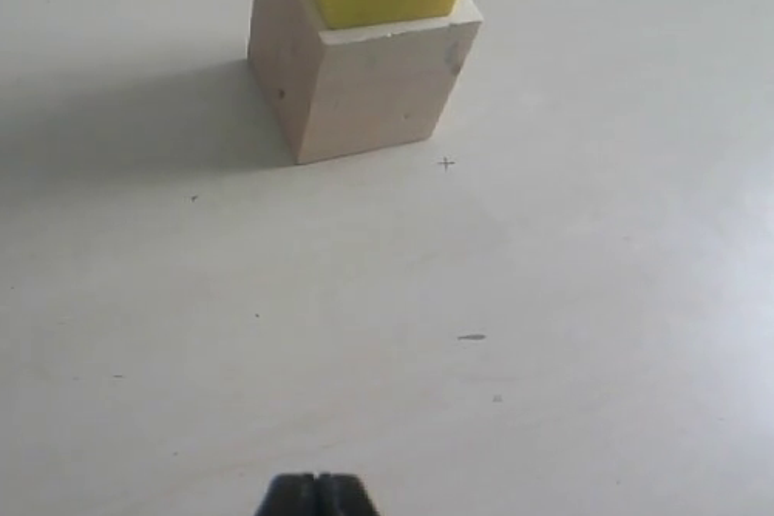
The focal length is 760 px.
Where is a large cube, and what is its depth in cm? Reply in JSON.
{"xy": [351, 91], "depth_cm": 35.7}
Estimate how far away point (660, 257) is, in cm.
40.1
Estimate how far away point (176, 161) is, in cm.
38.0
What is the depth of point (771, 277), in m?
0.406
